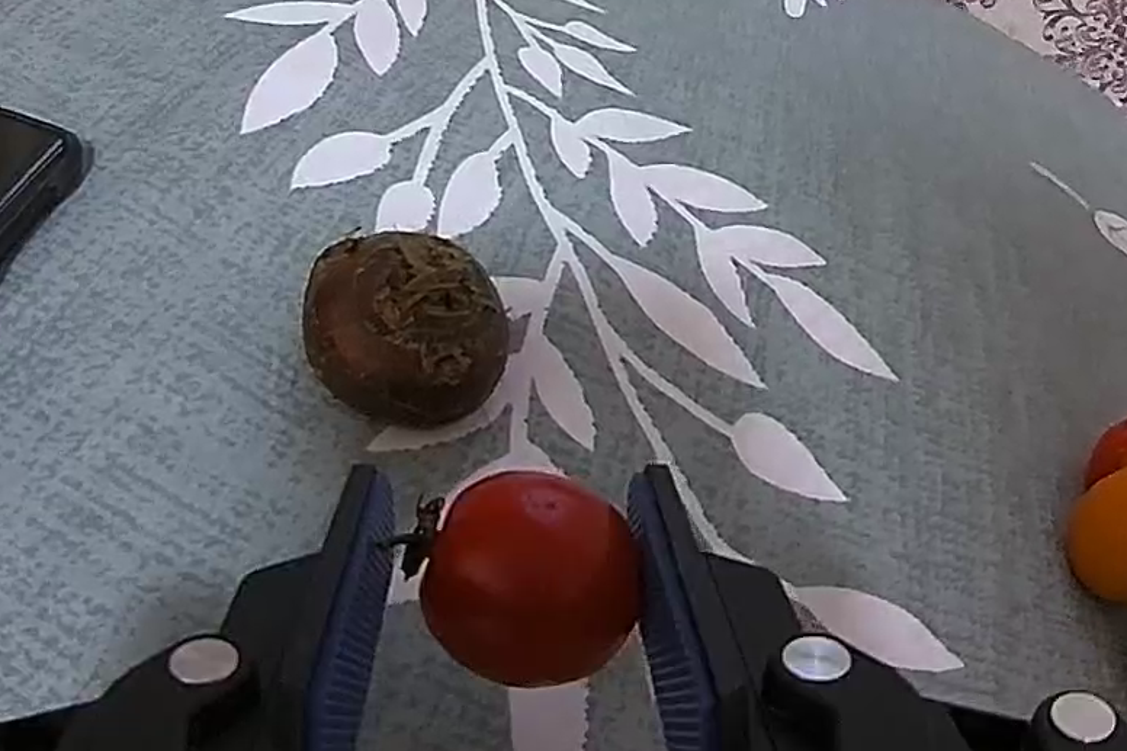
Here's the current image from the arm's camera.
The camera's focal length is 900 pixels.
(1) Towing the brown round fruit at [404, 318] and the red tomato at [532, 580] away from the lens together, is the red tomato at [532, 580] the trailing one? Answer in JSON.
Solution: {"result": "yes"}
(2) Trimming the picture strip by strip from its bottom, does the brown round fruit at [404, 318] survive longer than the red tomato at [532, 580]? Answer in JSON.
Solution: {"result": "yes"}
